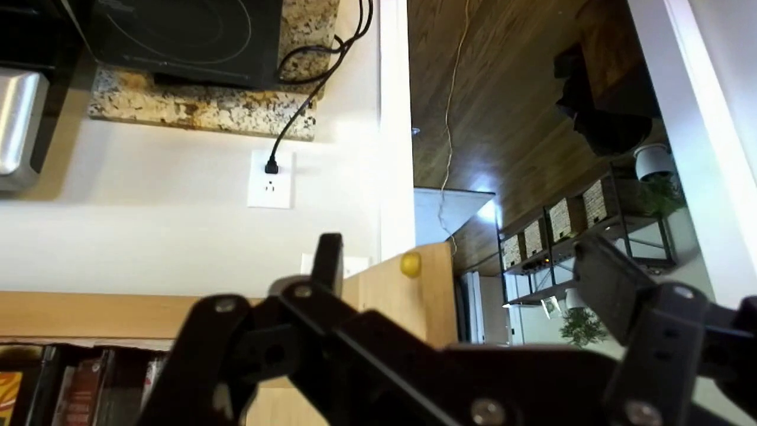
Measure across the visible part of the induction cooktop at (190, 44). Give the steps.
True size ≈ 29.8 cm
Opposite edges: (88, 44), (278, 44)
Apparent size = 278 - 88 = 190 px
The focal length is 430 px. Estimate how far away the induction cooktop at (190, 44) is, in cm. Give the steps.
Distance = focal length × true size / apparent size = 430 × 29.8 / 190 = 67.4 cm
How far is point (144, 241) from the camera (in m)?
0.750
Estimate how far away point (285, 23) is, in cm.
72.6
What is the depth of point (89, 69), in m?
0.831
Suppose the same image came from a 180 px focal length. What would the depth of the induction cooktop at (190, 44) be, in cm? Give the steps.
Distance = focal length × true size / apparent size = 180 × 29.8 / 190 = 28.2 cm
